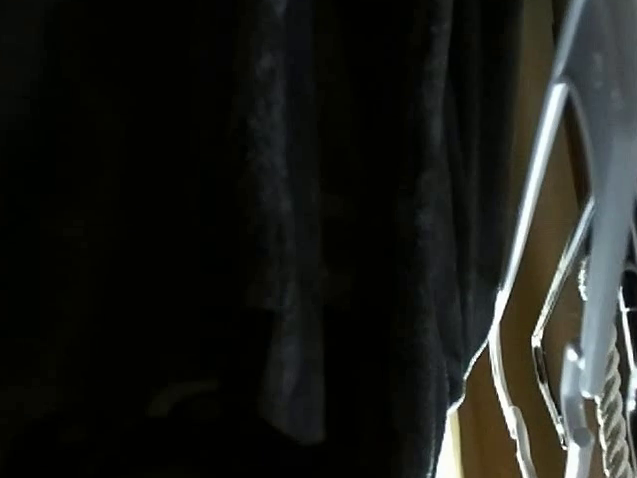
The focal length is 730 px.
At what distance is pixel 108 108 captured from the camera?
19.5 cm

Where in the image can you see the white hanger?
[610,80]

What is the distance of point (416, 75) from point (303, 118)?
0.067m

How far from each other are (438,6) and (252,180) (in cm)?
13.9

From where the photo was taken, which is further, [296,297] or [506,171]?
[506,171]

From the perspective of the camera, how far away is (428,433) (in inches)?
8.93

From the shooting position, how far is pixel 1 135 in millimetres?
167

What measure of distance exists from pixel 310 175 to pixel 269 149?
0.113ft

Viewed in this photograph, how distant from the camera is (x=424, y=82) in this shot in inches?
10.74

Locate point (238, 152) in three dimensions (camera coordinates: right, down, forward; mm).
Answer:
(-21, -22, 191)

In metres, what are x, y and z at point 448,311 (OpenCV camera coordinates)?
(0.052, 0.029, 0.289)

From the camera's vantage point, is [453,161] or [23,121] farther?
[453,161]

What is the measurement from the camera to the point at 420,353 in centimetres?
23.4

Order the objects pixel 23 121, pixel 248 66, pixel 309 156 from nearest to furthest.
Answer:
pixel 23 121
pixel 248 66
pixel 309 156

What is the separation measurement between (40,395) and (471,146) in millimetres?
257

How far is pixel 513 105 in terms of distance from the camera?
0.395 metres

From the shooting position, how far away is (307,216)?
0.686ft

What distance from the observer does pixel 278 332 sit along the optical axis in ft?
0.563
